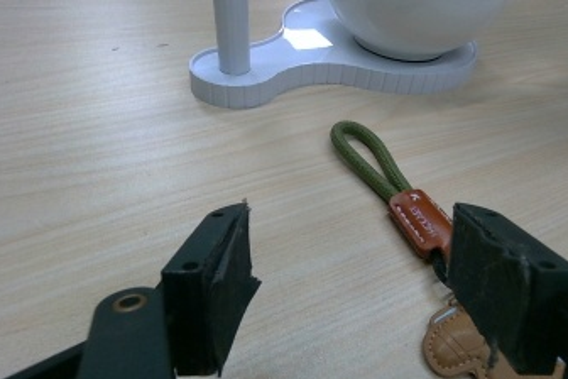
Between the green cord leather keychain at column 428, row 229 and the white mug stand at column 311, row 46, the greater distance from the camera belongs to the white mug stand.
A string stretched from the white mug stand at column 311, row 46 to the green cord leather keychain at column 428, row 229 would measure 7 inches.
